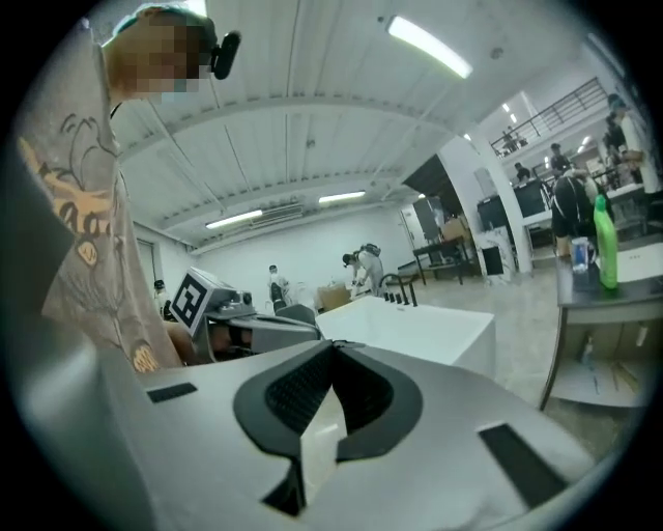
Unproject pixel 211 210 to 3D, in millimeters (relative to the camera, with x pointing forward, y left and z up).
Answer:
(2439, 2270, 1010)

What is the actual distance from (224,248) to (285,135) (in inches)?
131.09

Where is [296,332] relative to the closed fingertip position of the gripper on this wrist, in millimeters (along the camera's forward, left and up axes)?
(63, 34, -26)

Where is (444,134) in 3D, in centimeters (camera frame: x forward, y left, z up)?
(203.8, -210.4, 241.8)

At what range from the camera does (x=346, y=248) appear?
4543mm

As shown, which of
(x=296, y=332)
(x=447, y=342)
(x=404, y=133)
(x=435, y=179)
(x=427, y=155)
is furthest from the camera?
(x=435, y=179)

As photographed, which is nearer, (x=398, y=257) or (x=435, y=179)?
(x=435, y=179)

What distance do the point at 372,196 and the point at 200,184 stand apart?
426.3 centimetres

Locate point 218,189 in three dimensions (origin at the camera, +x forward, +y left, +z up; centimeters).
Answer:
(223.4, 200.2, 130.3)

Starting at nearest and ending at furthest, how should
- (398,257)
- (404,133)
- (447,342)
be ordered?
(447,342) < (404,133) < (398,257)

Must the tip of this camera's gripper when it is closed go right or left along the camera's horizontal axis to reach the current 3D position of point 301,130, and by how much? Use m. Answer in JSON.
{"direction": "left", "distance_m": 0.407}

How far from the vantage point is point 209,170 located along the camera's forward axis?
5.880 feet

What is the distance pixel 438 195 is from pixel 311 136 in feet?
12.602

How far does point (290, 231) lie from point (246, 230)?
1195 mm

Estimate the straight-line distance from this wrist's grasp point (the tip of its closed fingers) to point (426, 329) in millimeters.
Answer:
903

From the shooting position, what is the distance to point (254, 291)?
3.800 meters

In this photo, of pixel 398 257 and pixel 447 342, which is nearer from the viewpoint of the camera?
pixel 447 342

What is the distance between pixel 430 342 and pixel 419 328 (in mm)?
182

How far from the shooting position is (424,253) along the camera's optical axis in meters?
3.080

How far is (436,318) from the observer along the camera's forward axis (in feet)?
2.674

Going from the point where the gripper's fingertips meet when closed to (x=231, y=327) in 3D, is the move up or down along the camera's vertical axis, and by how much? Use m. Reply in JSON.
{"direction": "down", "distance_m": 0.023}

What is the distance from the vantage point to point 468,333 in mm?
551

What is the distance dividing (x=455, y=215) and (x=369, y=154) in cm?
286.7

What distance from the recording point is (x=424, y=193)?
12.858 feet

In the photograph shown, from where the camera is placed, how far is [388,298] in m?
1.493

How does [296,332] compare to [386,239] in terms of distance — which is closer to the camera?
[296,332]

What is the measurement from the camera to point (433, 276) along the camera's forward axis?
355.9cm
